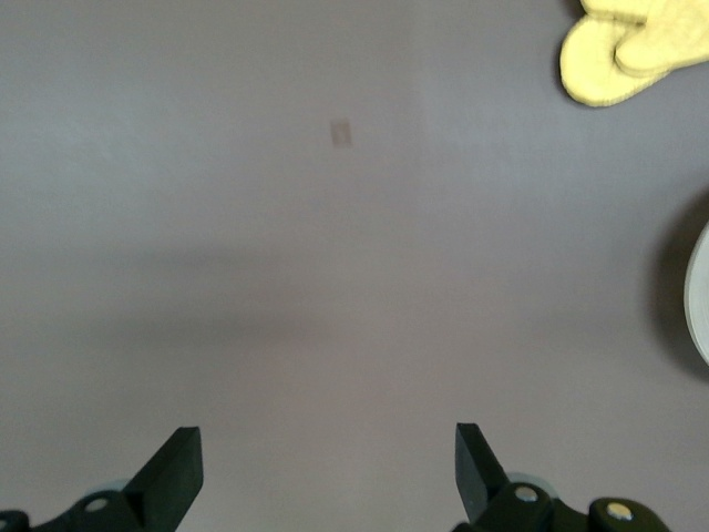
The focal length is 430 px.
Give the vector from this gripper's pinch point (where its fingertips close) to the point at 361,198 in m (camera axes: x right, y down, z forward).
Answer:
(0.015, -0.152, 0.376)

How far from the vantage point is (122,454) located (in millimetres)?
614

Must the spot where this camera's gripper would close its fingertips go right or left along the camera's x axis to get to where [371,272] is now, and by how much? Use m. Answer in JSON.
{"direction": "right", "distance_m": 0.028}

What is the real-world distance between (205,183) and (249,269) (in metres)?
0.122

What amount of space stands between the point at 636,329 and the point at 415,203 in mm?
339

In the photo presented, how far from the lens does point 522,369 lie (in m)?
0.578

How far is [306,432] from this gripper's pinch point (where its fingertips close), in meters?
0.471

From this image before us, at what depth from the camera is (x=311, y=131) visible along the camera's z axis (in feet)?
1.730

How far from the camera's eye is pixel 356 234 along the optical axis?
548mm

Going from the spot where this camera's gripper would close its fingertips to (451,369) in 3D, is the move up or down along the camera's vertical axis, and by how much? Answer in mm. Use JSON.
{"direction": "down", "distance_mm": 71}

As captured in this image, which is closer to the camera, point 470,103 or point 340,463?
point 470,103

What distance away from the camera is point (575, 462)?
60.1cm

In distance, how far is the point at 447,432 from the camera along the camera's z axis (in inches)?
23.48

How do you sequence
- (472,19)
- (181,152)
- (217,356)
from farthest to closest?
(217,356) → (181,152) → (472,19)

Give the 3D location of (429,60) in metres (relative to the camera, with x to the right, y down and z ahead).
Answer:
(0.085, -0.251, 0.510)

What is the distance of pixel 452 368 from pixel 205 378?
1.109 feet

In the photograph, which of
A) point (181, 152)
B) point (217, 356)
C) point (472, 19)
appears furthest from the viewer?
point (217, 356)

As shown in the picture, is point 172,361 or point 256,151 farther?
point 172,361

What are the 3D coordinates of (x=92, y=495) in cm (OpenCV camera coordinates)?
(-6.6, 5.6, 10.6)

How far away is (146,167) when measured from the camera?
0.540 metres

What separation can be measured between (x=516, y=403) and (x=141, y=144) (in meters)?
0.599

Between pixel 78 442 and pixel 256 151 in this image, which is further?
pixel 78 442

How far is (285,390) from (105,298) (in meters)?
0.271

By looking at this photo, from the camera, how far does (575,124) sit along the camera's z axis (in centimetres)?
52.0

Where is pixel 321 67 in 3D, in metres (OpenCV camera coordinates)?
(-0.043, -0.245, 0.514)

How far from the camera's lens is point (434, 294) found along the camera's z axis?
1.839 feet

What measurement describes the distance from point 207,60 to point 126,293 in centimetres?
31.6
